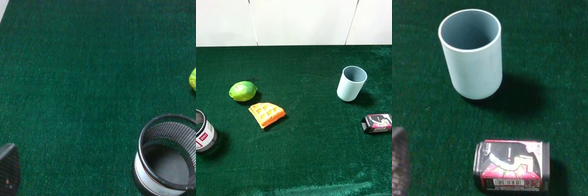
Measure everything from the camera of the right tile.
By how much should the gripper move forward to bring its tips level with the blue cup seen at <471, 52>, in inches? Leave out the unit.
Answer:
9.7
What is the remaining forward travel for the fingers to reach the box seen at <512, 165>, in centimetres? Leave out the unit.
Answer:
18.3
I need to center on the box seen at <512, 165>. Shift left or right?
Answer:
left
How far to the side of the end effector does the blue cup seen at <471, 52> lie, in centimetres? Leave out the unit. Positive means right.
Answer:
-6.3
